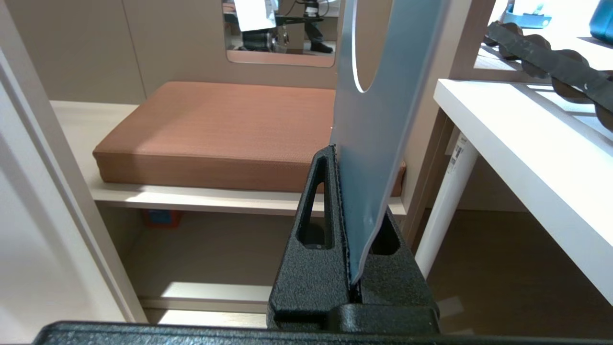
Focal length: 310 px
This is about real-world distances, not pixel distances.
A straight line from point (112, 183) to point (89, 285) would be 8.7 in long.
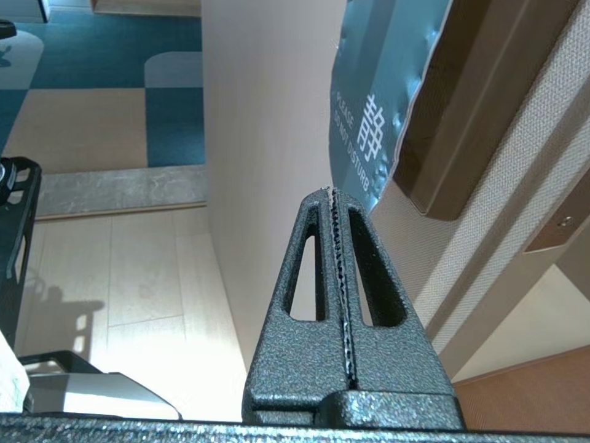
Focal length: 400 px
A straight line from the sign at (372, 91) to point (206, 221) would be 51.0 in long.
